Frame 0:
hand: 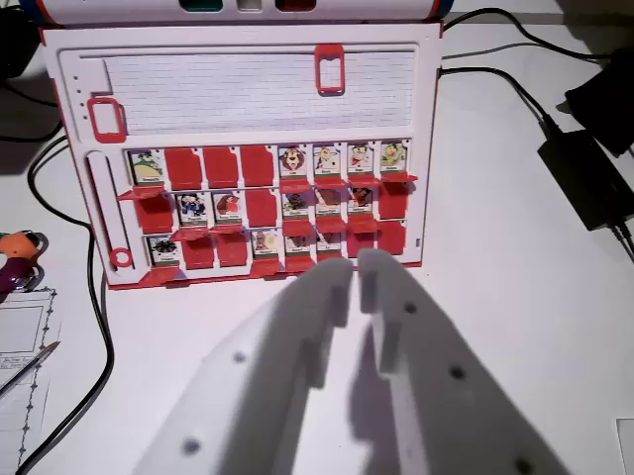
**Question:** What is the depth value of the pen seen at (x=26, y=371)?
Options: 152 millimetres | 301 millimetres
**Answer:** 301 millimetres

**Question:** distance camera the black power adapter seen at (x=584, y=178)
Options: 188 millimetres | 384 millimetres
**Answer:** 384 millimetres

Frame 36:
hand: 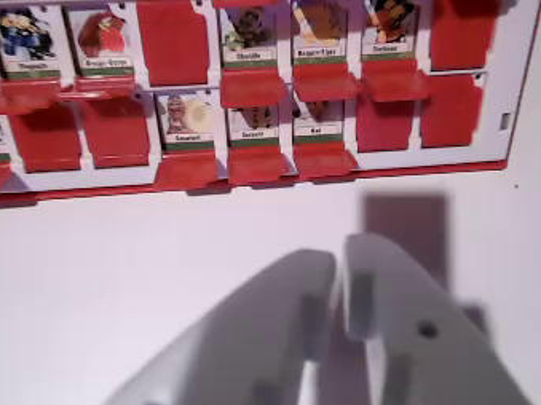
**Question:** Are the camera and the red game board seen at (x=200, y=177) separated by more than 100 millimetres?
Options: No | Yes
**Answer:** Yes

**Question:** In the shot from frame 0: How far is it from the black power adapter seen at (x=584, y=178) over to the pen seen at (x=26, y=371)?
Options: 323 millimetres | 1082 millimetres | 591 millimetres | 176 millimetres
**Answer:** 591 millimetres

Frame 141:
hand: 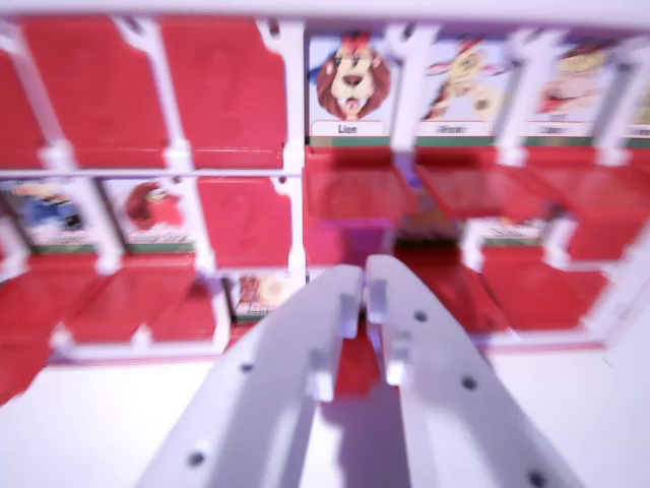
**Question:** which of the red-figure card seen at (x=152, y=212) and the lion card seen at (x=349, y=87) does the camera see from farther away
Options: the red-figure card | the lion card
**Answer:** the red-figure card

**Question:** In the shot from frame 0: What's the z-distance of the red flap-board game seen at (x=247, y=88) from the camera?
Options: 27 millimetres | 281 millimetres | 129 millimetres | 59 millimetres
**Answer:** 281 millimetres

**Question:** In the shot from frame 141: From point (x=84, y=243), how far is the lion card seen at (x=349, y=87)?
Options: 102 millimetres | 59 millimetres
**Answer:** 102 millimetres

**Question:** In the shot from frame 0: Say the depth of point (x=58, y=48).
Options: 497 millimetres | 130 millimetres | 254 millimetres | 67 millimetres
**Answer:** 254 millimetres

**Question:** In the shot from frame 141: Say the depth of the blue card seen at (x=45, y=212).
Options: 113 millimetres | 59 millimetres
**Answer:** 113 millimetres

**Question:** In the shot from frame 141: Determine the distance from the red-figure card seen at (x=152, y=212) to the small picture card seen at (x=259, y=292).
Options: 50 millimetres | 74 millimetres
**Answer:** 50 millimetres

